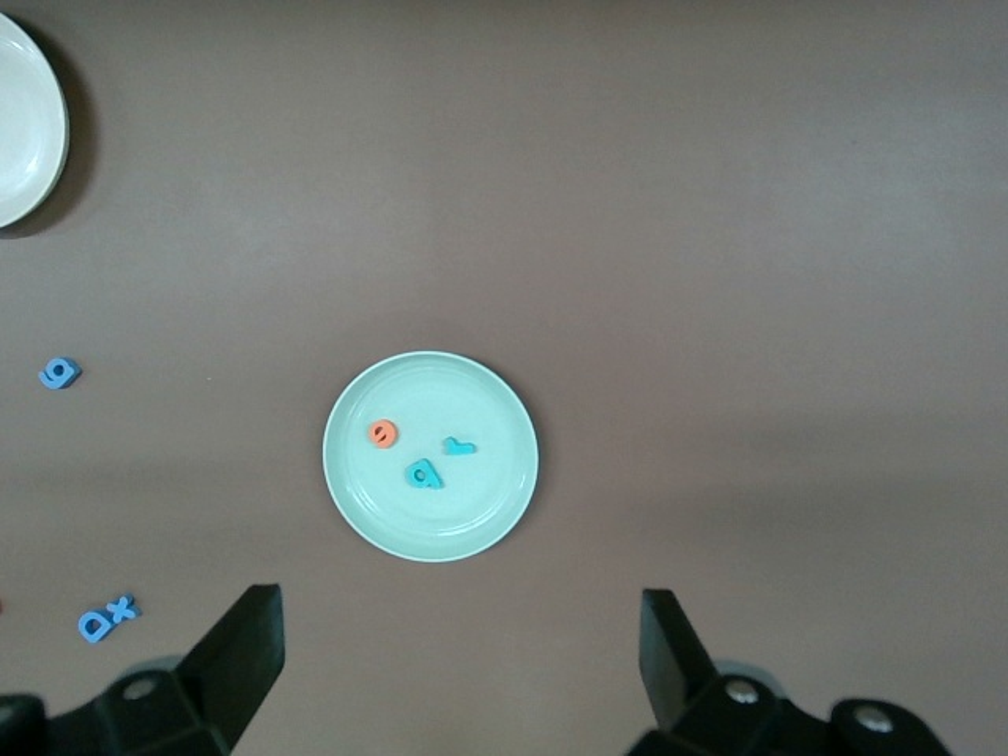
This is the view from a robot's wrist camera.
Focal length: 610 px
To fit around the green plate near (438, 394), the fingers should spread 0.198m.
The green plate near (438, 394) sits 0.570m from the camera.
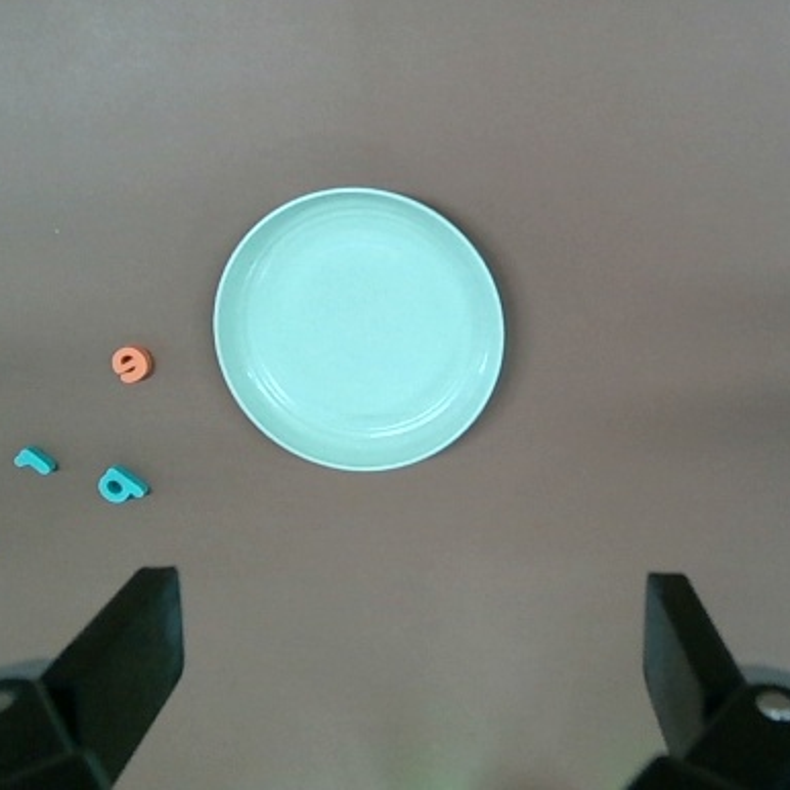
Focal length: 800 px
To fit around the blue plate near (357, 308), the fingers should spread 0.197m.
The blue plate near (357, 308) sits 0.555m from the camera.
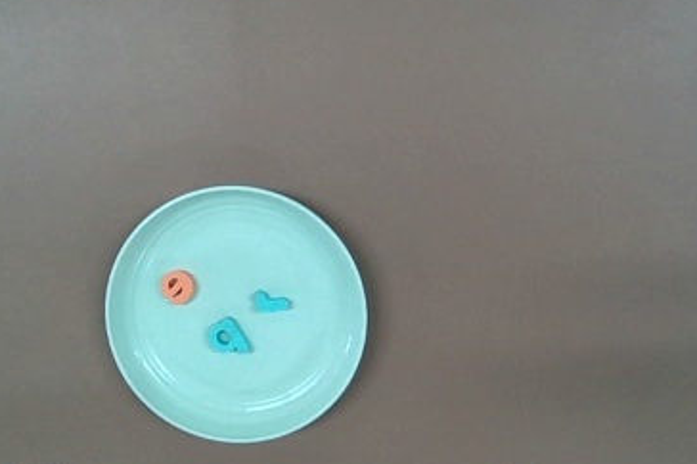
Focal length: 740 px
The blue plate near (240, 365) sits 0.583m from the camera.
